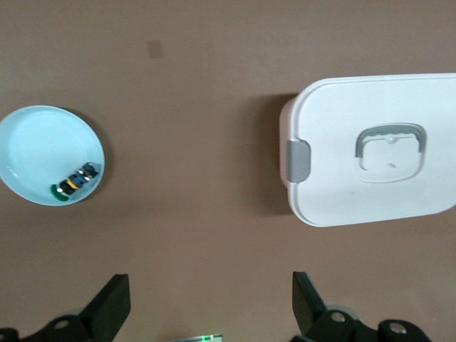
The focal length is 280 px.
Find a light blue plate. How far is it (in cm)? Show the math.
Position in the image: (46, 142)
Edges: (52, 107), (52, 205)
Size in pixels = 205 - 107 = 98 px
Actual size: about 18.2 cm
Distance from the camera = focal length * actual size / size in pixels = 280 * 18.2 / 98 = 52.0 cm
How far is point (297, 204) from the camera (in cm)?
44.0
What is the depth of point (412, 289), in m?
0.718
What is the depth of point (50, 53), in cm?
46.9
